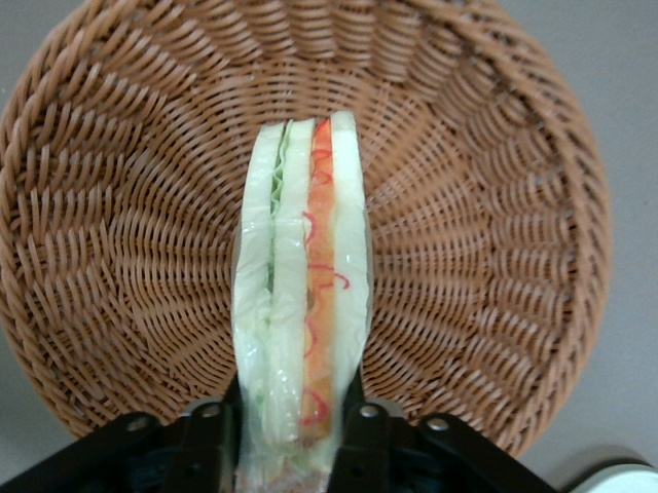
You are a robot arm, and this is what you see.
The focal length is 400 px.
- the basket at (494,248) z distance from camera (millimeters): 223
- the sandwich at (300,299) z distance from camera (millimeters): 134
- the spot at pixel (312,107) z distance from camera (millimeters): 209
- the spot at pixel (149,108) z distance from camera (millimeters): 204
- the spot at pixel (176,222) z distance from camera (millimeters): 224
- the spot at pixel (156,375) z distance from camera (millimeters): 245
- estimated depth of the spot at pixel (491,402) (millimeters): 212
